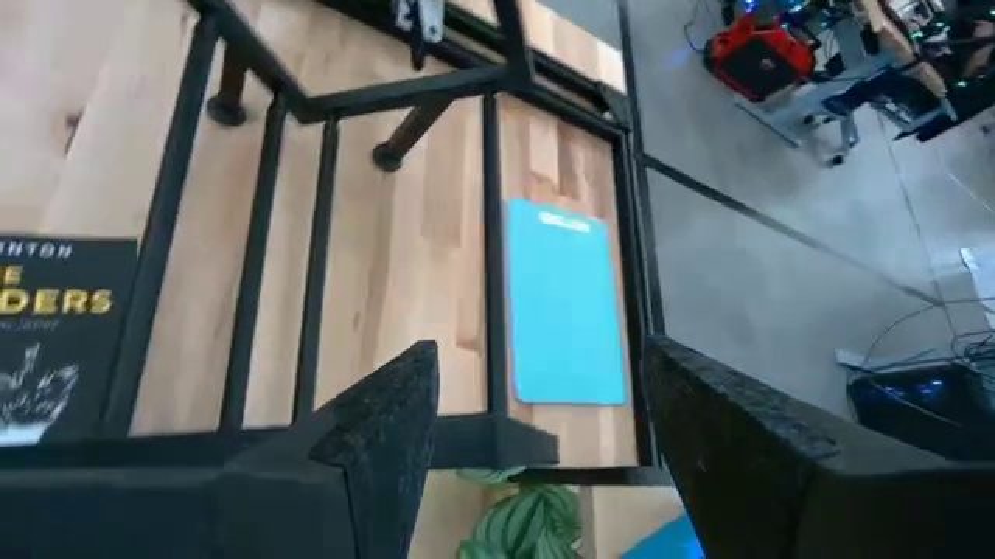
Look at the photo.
For the dark book at column 64, row 274 to reach the thin light-blue book at column 568, row 356, which depth direction relative to the camera is needed: farther or closer? Answer: Farther.
If the thin light-blue book at column 568, row 356 were picked up and set down at the dark book at column 64, row 274, which way would it have moved across the image: left or right? Answer: Left.
